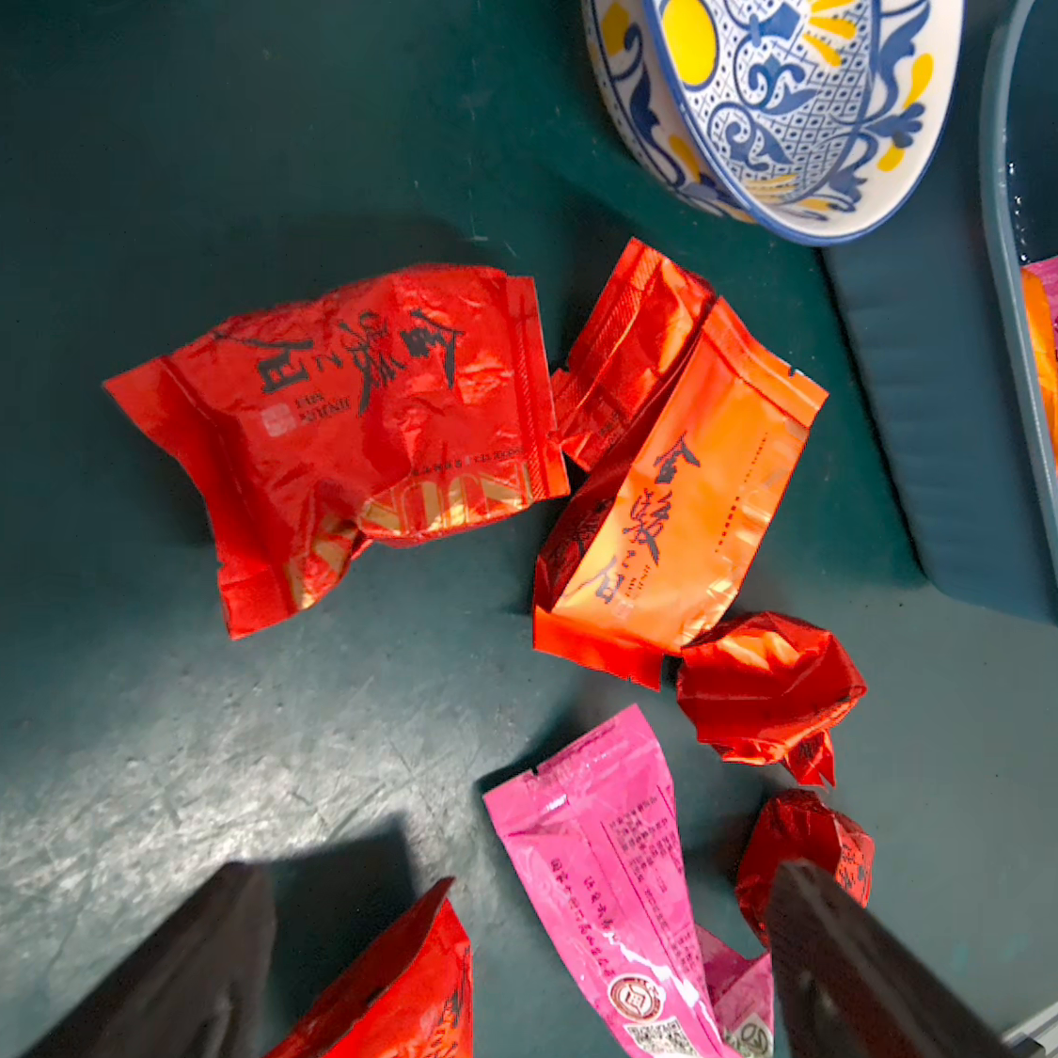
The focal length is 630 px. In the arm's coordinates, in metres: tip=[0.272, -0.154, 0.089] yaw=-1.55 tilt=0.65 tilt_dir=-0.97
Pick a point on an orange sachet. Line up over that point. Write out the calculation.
Orange sachet: pixel (654, 543)
Where the gripper would land: (357, 724)
Error right in the image ≈ 0.075 m
Error up in the image ≈ 0.041 m
Image right, in the arm's axes = (cos(yaw), sin(yaw)) = (cos(-1.55), sin(-1.55)) = (0.021, -1.000)
Image up, in the arm's axes = (-sin(yaw), cos(yaw)) = (1.000, 0.021)
Move = error right * image right + error up * image up = 0.075 * (0.021, -1.000) + 0.041 * (1.000, 0.021) = (0.043, -0.074) m
Goal = tip + move = (0.272, -0.154) + (0.043, -0.074) = (0.315, -0.228) m
Length of the move = sqrt(0.043^2 + (-0.074)^2) = 0.086 m
Already lined up (within 0.02 m)? 0.086 >= 0.02, so no
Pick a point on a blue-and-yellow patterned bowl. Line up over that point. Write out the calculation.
Blue-and-yellow patterned bowl: pixel (772, 103)
Where the gripper would land: (357, 724)
Error right in the image ≈ 0.127 m
Error up in the image ≈ 0.161 m
Image right, in the arm's axes = (cos(yaw), sin(yaw)) = (cos(-1.55), sin(-1.55)) = (0.021, -1.000)
Image up, in the arm's axes = (-sin(yaw), cos(yaw)) = (1.000, 0.021)
Move = error right * image right + error up * image up = 0.127 * (0.021, -1.000) + 0.161 * (1.000, 0.021) = (0.164, -0.124) m
Goal = tip + move = (0.272, -0.154) + (0.164, -0.124) = (0.436, -0.278) m
Length of the move = sqrt(0.164^2 + (-0.124)^2) = 0.206 m
Already lined up (within 0.02 m)? 0.206 >= 0.02, so no
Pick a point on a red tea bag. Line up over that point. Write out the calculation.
Red tea bag: pixel (353, 417)
Where the gripper would land: (357, 724)
Error right in the image ≈ -0.007 m
Error up in the image ≈ 0.070 m
Image right, in the arm's axes = (cos(yaw), sin(yaw)) = (cos(-1.55), sin(-1.55)) = (0.021, -1.000)
Image up, in the arm's axes = (-sin(yaw), cos(yaw)) = (1.000, 0.021)
Move = error right * image right + error up * image up = -0.007 * (0.021, -1.000) + 0.070 * (1.000, 0.021) = (0.070, 0.008) m
Goal = tip + move = (0.272, -0.154) + (0.070, 0.008) = (0.342, -0.146) m
Length of the move = sqrt(0.070^2 + 0.008^2) = 0.070 m
Already lined up (within 0.02 m)? 0.070 >= 0.02, so no
